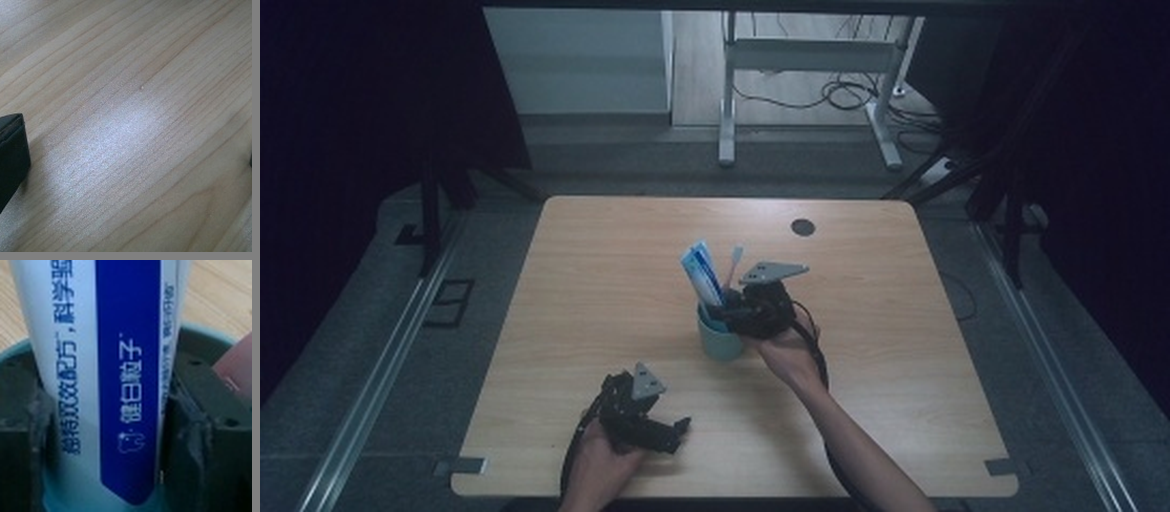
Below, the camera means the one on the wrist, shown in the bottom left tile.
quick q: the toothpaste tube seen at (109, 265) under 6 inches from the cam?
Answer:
Yes.
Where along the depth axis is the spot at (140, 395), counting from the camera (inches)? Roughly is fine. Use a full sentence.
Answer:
The distance from the camera to the spot at (140, 395) is 3 inches.
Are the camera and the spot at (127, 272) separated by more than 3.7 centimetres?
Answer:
Yes.
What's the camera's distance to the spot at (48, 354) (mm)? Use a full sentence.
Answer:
The camera is separated from the spot at (48, 354) by 78 millimetres.
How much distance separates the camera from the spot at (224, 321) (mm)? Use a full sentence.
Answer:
In this image, the depth of the spot at (224, 321) is roughly 256 millimetres.
